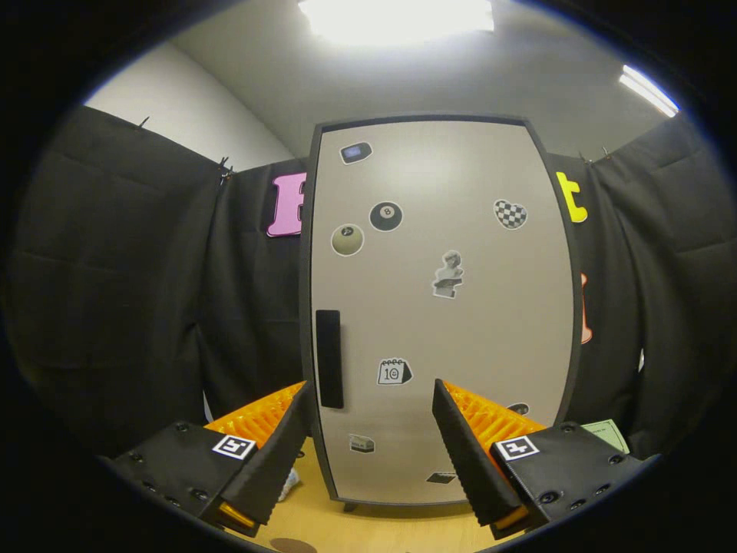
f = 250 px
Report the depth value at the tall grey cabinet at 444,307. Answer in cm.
Somewhere near 27.8cm.

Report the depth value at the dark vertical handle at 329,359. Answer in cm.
Somewhere near 26.5cm.

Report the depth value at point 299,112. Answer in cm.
Somewhere near 179.8cm.

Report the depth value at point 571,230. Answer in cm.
Somewhere near 24.3cm.

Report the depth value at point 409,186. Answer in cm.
Somewhere near 30.6cm.

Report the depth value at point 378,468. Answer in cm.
Somewhere near 26.8cm.

